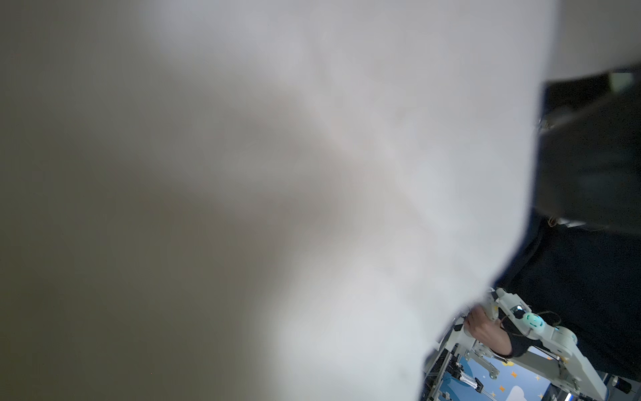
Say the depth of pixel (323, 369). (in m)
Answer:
0.068 m.
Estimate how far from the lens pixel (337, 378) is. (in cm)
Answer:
6.4 cm.
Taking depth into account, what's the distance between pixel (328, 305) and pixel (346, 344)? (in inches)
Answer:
0.6 in.
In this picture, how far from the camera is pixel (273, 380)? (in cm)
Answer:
6.1 cm.
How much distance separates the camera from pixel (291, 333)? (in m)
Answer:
0.068 m.
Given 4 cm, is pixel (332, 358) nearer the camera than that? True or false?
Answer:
False.
